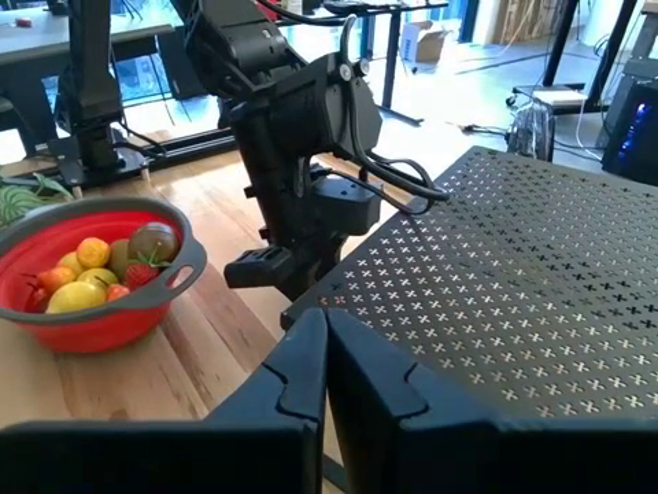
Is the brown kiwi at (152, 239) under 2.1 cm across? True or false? false
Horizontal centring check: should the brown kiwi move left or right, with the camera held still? right
